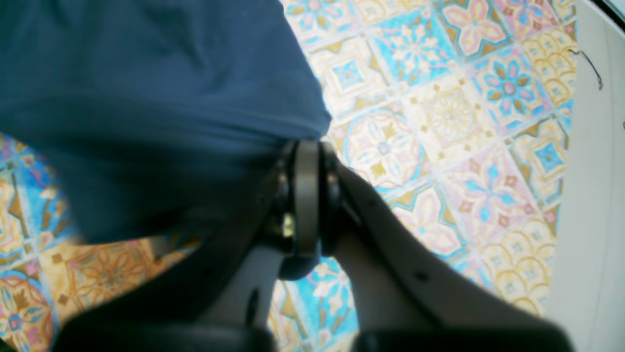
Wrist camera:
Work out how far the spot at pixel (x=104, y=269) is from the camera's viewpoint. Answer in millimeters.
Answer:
219 millimeters
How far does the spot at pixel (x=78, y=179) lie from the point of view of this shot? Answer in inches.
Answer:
8.0 inches
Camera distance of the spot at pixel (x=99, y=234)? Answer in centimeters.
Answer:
21.3 centimeters
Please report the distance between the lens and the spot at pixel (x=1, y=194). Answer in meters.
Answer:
0.219 meters
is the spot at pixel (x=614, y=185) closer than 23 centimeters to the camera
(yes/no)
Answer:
no
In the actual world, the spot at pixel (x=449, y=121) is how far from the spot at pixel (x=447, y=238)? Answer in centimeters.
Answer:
12.8 centimeters
